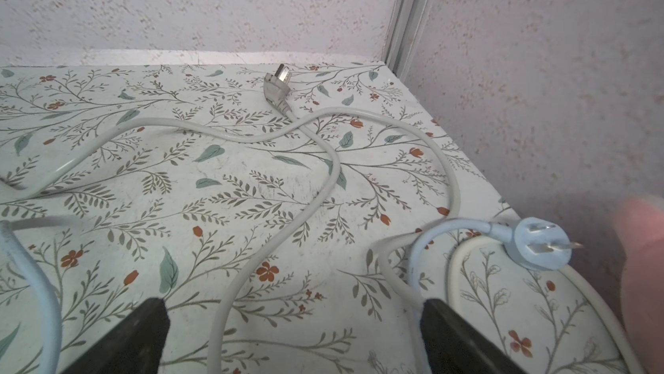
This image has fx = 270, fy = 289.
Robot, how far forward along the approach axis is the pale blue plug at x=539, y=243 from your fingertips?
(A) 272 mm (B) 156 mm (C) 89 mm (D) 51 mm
(C)
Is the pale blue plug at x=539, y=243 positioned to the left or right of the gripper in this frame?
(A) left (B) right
(B)
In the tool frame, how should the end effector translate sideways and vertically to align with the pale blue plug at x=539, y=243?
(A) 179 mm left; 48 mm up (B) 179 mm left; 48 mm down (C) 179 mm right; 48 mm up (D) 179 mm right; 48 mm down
(D)
